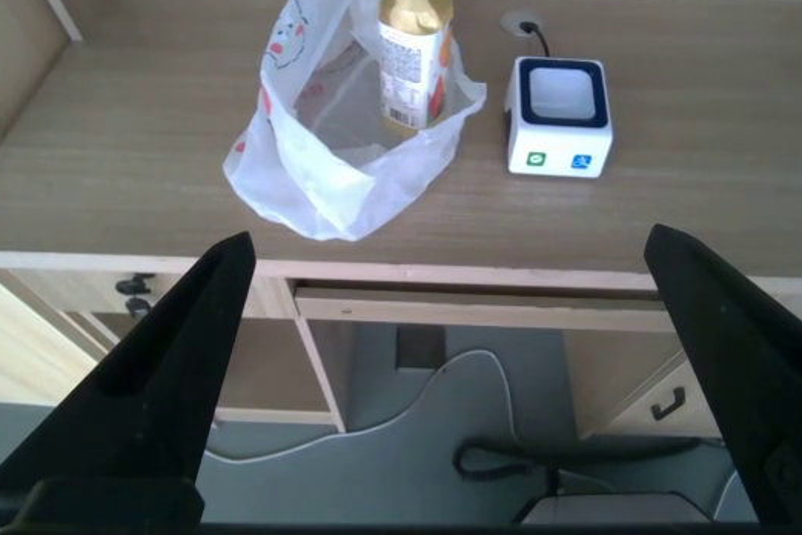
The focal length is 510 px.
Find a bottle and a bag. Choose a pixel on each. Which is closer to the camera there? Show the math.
Bottle: pixel (409, 34), depth: about 45.2 cm
Bag: pixel (328, 174), depth: about 41.0 cm
Depths: 41.0 < 45.2
Answer: bag
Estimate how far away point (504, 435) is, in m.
1.072
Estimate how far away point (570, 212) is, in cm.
49.6
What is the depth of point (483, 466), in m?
1.039
